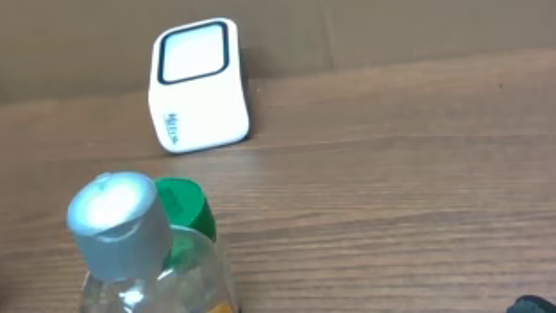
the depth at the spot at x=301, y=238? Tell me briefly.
Roughly 0.409 metres.
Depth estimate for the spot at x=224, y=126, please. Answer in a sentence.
It's 0.534 metres away.
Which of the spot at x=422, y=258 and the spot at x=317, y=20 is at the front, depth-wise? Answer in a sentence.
The nearer one is the spot at x=422, y=258.
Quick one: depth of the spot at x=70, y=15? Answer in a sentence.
It's roughly 0.704 metres from the lens.
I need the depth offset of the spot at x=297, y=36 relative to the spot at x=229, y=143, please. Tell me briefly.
Roughly 0.089 metres farther from the camera.
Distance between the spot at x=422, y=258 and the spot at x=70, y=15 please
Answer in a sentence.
That's roughly 0.541 metres.
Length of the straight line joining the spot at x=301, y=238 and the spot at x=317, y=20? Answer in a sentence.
I get 0.293 metres.
